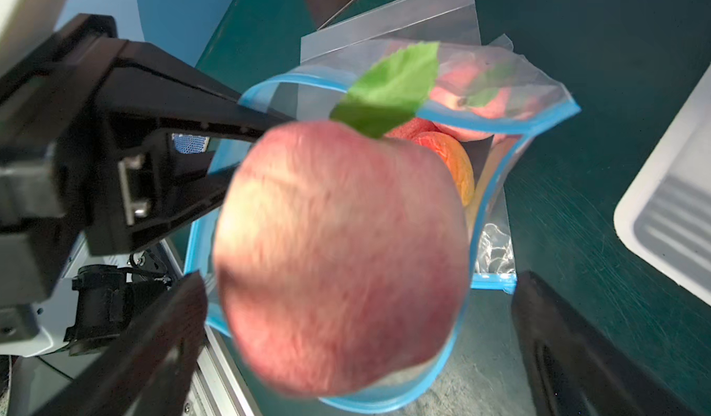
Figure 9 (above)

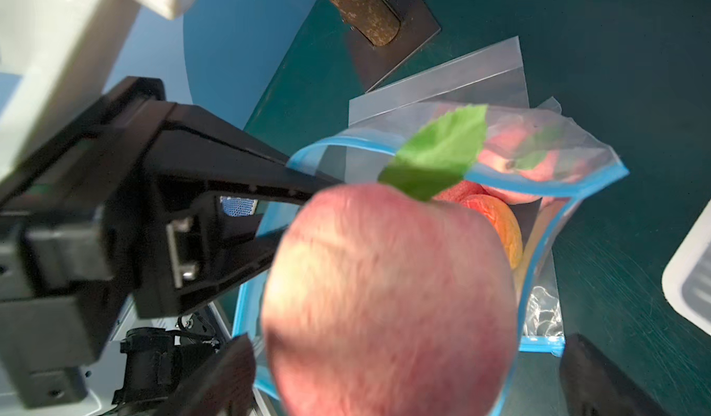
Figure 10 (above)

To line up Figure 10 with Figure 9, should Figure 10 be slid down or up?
up
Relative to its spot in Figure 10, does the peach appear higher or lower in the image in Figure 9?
higher
